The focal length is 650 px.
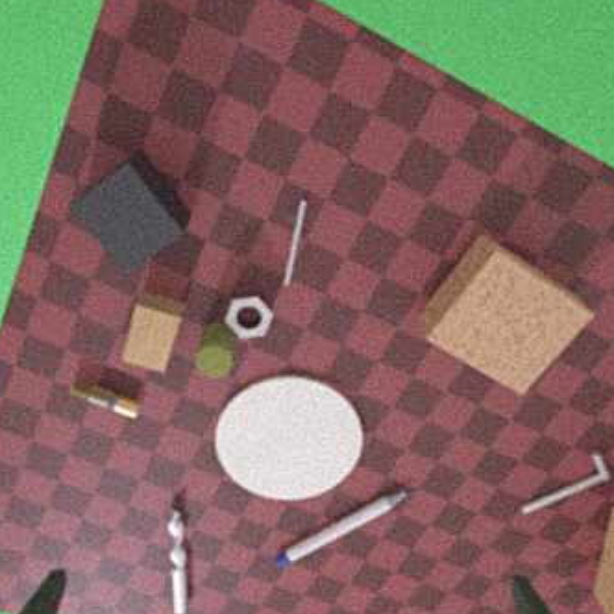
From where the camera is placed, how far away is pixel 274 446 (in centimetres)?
44.8

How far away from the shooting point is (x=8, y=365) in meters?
0.420

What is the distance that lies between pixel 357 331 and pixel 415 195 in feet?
0.306

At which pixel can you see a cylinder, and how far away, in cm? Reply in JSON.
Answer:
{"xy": [215, 350], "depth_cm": 38.4}

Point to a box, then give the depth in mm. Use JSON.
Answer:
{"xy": [502, 315], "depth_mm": 384}

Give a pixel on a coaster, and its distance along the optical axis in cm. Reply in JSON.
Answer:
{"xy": [289, 437], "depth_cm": 44.6}

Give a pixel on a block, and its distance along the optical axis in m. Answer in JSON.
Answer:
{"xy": [132, 211], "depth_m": 0.342}

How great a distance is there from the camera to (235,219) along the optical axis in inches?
15.25

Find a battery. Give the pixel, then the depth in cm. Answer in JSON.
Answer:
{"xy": [106, 398], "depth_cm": 42.1}

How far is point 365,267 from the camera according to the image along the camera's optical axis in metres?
0.402

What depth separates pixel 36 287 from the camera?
39.9 cm

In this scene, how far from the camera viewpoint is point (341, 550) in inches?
19.46

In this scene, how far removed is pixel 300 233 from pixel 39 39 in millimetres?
1046

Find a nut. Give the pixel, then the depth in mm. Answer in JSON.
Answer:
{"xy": [248, 326], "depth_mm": 406}

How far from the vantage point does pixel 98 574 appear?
1.626ft

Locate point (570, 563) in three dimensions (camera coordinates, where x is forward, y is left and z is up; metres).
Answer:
(0.508, -0.210, -0.204)

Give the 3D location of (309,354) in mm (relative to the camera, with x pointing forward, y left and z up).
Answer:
(425, -2, -31)

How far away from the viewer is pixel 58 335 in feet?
1.354
